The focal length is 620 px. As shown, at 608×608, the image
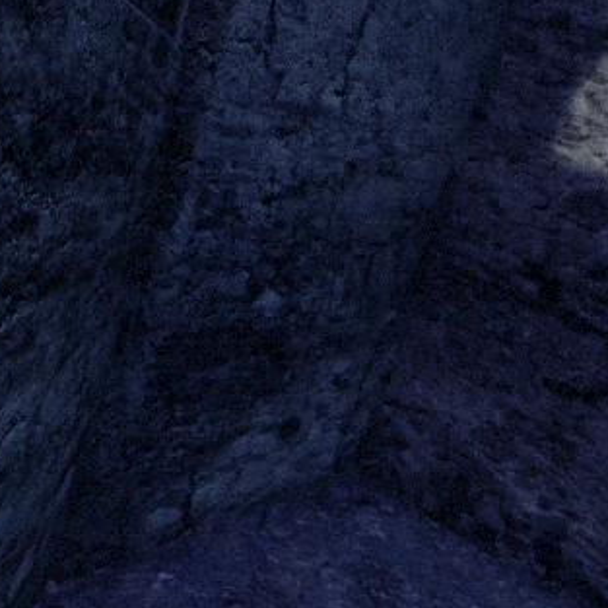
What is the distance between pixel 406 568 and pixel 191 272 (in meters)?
2.22

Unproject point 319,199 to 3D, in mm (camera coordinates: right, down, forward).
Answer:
(87, -506, 3157)

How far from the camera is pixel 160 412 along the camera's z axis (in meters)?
2.82

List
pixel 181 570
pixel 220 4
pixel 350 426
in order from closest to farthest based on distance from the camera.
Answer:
1. pixel 220 4
2. pixel 181 570
3. pixel 350 426

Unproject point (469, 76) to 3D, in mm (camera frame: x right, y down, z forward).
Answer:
(1003, -1345, 3824)

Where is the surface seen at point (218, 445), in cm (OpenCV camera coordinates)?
(-44, 75, 323)

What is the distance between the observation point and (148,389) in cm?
272

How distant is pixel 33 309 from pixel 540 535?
3.47m

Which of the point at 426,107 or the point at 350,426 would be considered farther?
the point at 350,426

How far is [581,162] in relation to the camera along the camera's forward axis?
147 inches

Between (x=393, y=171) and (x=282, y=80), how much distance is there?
3.49 ft

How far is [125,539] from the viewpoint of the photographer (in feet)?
9.63

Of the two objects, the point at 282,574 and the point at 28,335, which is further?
the point at 282,574

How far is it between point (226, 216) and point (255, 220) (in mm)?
183

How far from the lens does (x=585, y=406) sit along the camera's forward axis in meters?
3.67

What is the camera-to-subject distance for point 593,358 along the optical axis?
3653 mm

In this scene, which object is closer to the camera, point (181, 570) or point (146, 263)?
point (146, 263)

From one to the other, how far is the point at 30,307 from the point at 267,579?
7.21 feet

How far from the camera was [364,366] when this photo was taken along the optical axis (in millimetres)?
4116

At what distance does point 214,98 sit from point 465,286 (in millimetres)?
2311

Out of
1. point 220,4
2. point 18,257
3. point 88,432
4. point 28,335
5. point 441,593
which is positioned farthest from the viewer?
point 441,593

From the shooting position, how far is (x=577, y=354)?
3707 millimetres

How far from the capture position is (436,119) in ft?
12.2
